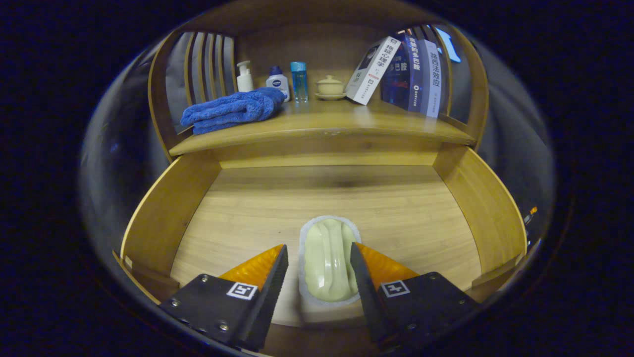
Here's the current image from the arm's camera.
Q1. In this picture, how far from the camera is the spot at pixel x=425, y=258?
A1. 0.16 m

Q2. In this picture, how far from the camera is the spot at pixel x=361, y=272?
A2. 0.10 m

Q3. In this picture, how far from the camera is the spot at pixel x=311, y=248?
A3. 0.15 m

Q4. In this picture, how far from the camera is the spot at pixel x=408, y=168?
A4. 0.32 m

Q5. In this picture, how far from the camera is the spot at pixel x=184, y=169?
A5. 0.21 m

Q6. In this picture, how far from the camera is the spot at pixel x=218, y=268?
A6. 0.15 m

